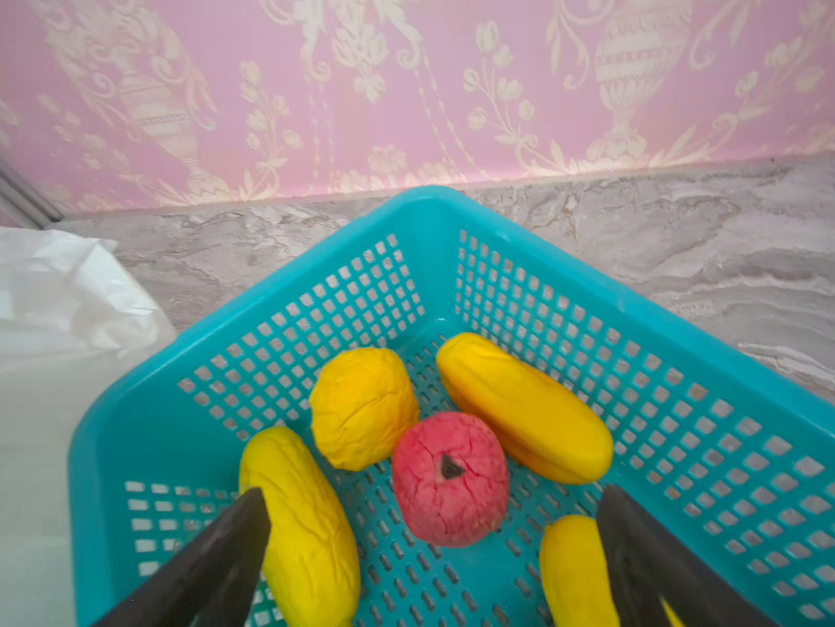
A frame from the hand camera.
Suppose the yellow fruit located at 362,400 stays put and the orange-green fruit located at 550,431 gets nudged away from it. Seen from the camera, does the orange-green fruit located at 550,431 slide right or left?
Answer:
Right
Between the orange-green fruit located at 550,431 and the yellow fruit located at 362,400, which would min() with key set to pixel x return, the yellow fruit located at 362,400 or the orange-green fruit located at 550,431?
Answer:
The yellow fruit
